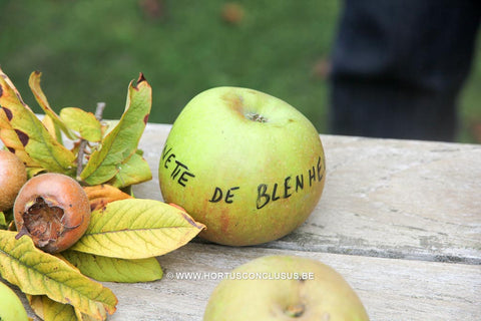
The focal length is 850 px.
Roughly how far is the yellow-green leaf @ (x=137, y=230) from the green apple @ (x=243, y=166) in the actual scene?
Just about 6.2 cm.
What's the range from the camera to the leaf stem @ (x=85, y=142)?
Roughly 46.9 cm from the viewpoint.
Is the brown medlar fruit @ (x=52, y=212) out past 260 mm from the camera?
Yes.
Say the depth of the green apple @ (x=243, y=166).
It's roughly 43.0 cm from the lens.
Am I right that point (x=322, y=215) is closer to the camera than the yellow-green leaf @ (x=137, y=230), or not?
No.
